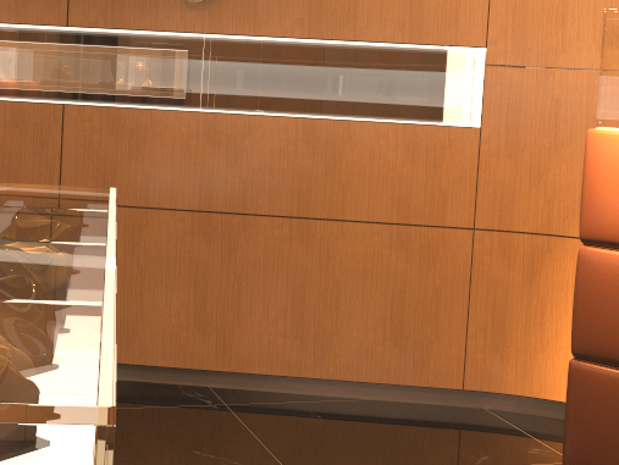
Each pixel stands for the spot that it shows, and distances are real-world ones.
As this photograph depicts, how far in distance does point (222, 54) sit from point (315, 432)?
193 cm

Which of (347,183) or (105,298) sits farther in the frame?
(347,183)

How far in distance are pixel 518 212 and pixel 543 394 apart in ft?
3.04

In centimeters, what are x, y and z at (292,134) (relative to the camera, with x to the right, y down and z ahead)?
(-9, -50, 554)

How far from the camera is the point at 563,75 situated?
544 cm

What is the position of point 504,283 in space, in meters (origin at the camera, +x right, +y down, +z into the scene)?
(0.98, 0.25, 5.62)

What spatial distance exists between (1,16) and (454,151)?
2.44m

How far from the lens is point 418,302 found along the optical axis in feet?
18.5

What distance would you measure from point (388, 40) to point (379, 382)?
175 cm

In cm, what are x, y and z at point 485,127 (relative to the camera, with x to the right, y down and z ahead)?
(88, -53, 553)

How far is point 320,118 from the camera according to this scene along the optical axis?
18.1ft

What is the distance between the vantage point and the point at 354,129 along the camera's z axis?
553cm

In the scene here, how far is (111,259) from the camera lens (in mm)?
2287

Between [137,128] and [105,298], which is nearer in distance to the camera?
[105,298]

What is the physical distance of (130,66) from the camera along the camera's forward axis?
5.50 m

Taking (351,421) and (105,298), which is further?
(351,421)

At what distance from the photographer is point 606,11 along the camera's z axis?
15.0 ft

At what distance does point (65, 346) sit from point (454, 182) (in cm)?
418

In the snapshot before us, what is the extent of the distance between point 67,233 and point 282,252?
3050 millimetres

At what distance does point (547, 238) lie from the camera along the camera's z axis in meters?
5.55

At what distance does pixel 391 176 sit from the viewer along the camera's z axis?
219 inches
